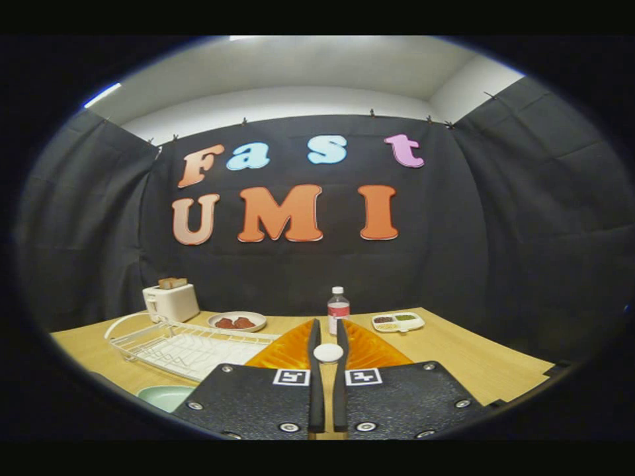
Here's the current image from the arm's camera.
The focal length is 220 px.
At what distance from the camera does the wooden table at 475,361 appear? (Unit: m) 0.280
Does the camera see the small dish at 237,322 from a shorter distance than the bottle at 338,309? No
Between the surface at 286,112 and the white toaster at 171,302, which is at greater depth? surface at 286,112
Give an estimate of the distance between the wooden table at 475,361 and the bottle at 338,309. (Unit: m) 0.377
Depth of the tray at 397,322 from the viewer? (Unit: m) 0.602
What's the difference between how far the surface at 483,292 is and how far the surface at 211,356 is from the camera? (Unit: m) 0.329
